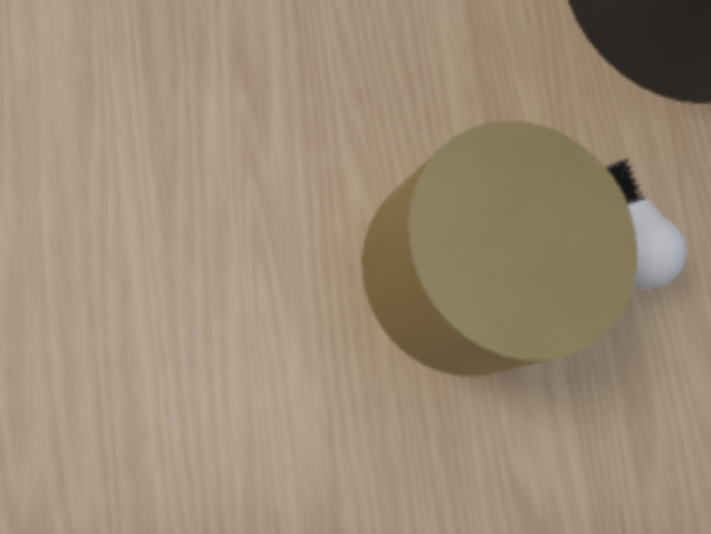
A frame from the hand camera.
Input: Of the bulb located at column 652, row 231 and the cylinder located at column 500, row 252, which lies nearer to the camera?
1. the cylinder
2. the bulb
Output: 1.
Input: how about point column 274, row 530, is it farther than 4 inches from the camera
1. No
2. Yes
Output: 2.
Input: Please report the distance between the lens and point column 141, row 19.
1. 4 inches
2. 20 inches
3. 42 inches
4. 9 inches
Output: 4.
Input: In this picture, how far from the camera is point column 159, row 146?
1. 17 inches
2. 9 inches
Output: 2.
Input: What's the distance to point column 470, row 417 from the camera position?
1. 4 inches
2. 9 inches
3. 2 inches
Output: 2.
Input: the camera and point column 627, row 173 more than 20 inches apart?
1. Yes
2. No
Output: 2.
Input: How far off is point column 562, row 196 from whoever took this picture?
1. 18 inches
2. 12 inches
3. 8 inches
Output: 3.
